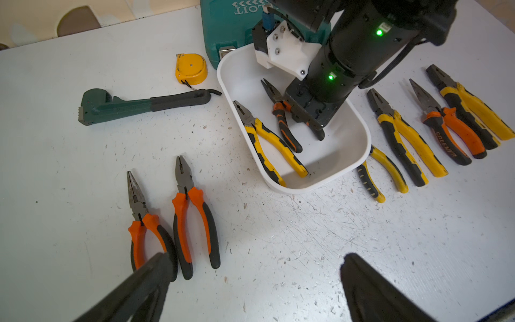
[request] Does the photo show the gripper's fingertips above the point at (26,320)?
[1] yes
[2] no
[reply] 1
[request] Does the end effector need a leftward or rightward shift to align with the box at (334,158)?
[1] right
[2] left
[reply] 1
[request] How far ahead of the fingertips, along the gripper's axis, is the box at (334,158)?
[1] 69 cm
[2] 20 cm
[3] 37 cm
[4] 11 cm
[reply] 2
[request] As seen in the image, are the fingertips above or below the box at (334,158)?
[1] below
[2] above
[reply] 1
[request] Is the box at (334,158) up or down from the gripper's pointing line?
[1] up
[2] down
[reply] 2
